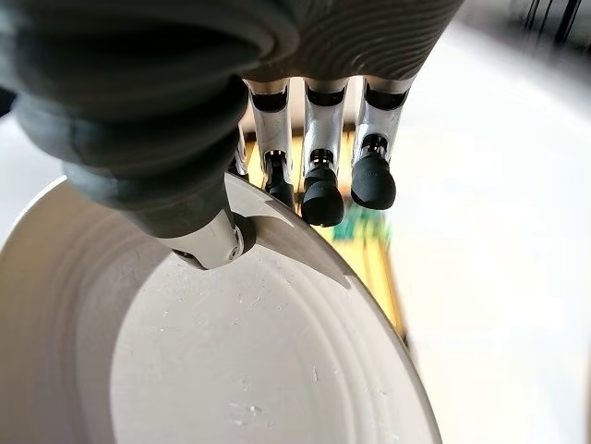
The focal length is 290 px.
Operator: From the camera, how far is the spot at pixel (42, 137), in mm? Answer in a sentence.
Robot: From where the picture was taken, the spot at pixel (42, 137) is about 51mm away.
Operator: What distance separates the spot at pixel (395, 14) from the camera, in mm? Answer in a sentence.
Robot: From where the picture was taken, the spot at pixel (395, 14) is about 73mm away.
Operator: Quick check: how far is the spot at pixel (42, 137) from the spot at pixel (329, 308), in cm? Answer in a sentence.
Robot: The distance from the spot at pixel (42, 137) to the spot at pixel (329, 308) is 10.7cm.
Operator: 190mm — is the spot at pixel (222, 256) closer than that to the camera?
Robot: Yes.
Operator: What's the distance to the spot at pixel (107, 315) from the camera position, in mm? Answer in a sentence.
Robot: The depth of the spot at pixel (107, 315) is 177mm.
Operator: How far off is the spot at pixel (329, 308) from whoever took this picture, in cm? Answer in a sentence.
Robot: Relative to the camera, the spot at pixel (329, 308) sits at a depth of 12.4cm.
